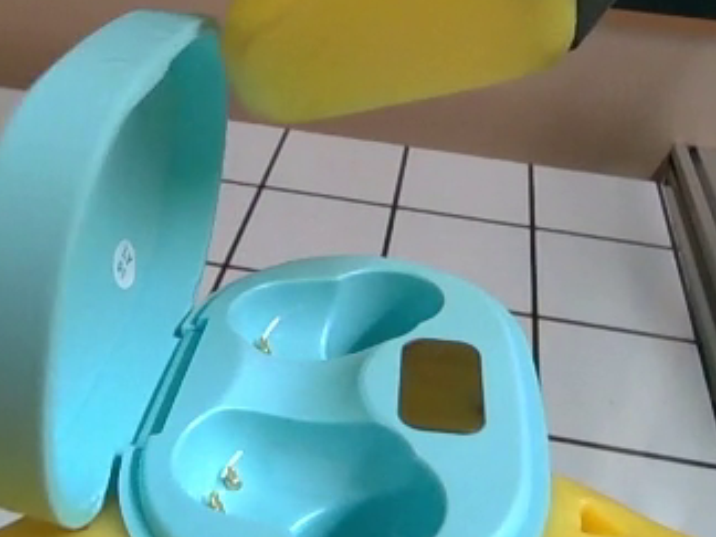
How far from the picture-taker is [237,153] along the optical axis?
0.683m

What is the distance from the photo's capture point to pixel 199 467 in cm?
8.3

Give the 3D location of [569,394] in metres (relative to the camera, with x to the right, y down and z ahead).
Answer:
(0.118, 0.071, 0.505)

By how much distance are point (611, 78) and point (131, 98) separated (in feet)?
2.350

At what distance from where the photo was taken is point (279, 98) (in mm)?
89

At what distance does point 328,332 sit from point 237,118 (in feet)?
2.242

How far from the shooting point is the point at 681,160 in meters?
0.738

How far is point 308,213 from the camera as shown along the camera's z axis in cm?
62.7

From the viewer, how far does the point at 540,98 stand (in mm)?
748

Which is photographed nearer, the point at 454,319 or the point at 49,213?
the point at 49,213

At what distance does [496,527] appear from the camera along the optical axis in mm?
73

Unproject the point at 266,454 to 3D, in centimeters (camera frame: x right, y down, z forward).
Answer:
(-0.9, 1.8, 8.6)

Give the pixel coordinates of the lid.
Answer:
[74, 257]

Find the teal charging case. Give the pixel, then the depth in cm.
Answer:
(337, 502), 8.4 cm

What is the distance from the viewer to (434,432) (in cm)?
8.4

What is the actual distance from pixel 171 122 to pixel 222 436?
0.121 ft

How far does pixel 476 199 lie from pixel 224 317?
56.9cm

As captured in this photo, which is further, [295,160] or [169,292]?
[295,160]

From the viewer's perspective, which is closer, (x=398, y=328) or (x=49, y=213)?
(x=49, y=213)
